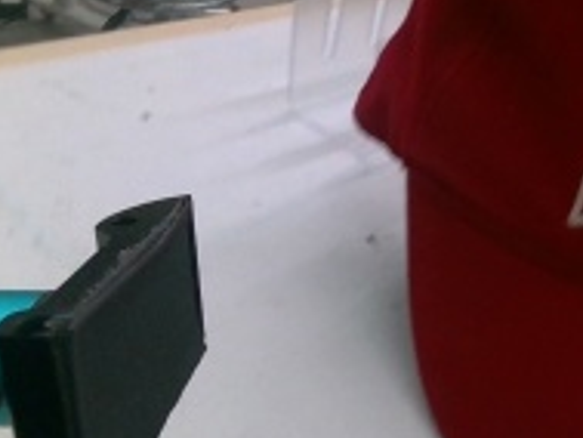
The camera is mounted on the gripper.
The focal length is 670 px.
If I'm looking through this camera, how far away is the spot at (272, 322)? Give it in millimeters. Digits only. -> 263
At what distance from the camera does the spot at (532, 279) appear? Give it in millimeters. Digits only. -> 207
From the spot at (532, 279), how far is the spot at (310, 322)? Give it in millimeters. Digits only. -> 92
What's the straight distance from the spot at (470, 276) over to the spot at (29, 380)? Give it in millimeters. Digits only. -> 172
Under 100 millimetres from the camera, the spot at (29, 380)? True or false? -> True.
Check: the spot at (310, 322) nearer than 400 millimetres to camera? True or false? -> True.
